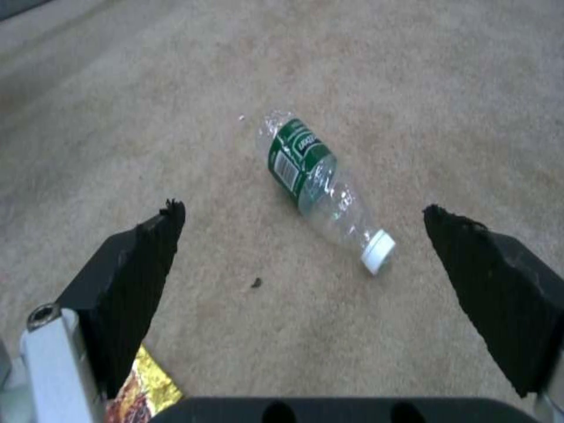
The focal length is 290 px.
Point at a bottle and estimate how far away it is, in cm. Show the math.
Position in the image: (320, 184)
Endpoints: (299, 212), (343, 179)
Size in the image = sqrt((343 - 299)^2 + (212 - 179)^2) = 55 px
True size: about 5.4 cm
Distance from the camera = focal length * true size / size in the image = 290 * 5.4 / 55 = 28.5 cm
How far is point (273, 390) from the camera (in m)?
0.239
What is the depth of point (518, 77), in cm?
46.8
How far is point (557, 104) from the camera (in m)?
0.426
